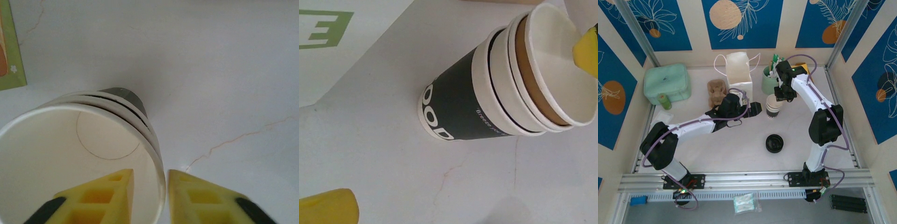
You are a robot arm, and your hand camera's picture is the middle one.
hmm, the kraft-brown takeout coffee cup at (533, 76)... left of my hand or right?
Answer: right
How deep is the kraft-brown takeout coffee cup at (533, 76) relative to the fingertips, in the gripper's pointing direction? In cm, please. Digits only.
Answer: 7.6
